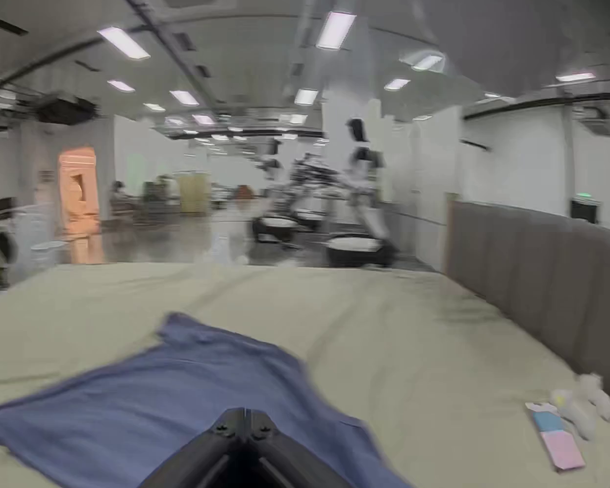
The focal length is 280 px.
Input: The spot at pixel (431, 228) vs the spot at pixel (352, 387), which is nearer the lens?
Output: spot at pixel (352, 387)
Input: The spot at pixel (352, 387) is how far from the spot at pixel (29, 428)? [inches]
Output: 22.0
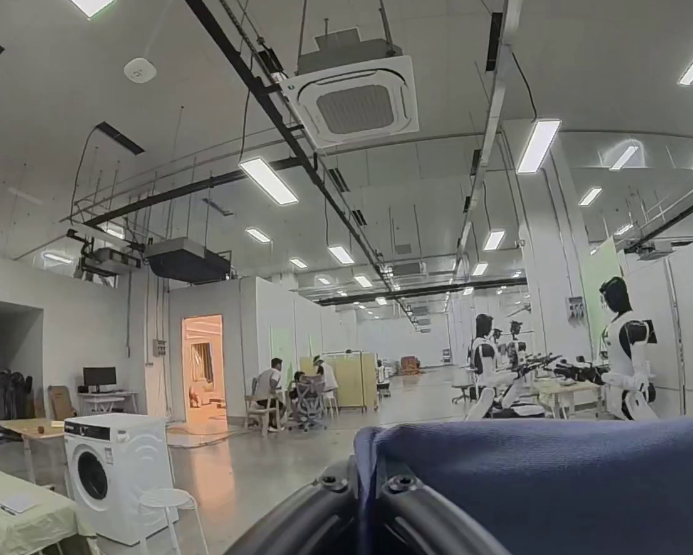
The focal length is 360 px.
Input: The spot at pixel (138, 73) vs the spot at pixel (479, 167), which is nearer the lens?
Output: spot at pixel (138, 73)
Input: The spot at pixel (87, 465) is how far from the spot at pixel (138, 73)? [inches]
Output: 112.0
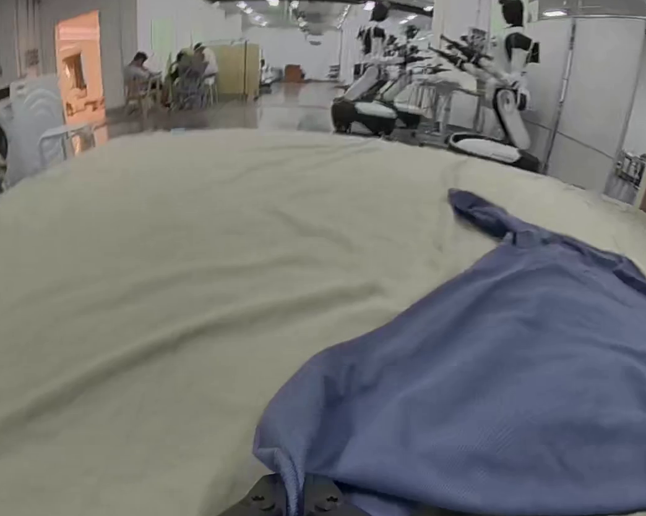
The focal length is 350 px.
Input: The spot at pixel (189, 406) vs the spot at pixel (567, 180), which is nearer the lens?
Output: spot at pixel (189, 406)
Input: The spot at pixel (198, 92) is how far from the spot at pixel (558, 391)? [inches]
Output: 274.9
